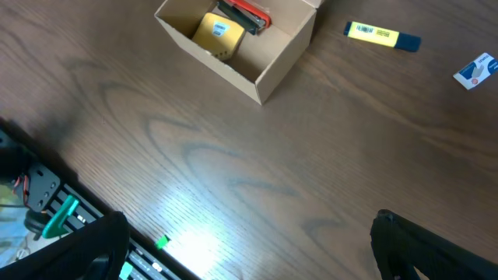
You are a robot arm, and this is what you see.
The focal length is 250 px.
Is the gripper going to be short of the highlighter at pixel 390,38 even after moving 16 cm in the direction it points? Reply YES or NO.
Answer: YES
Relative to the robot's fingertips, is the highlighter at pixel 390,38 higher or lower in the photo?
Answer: In the photo, the highlighter at pixel 390,38 appears higher than the robot's fingertips.
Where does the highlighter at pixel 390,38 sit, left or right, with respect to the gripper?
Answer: Right, that's it.
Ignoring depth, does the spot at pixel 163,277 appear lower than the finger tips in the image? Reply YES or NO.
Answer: YES.
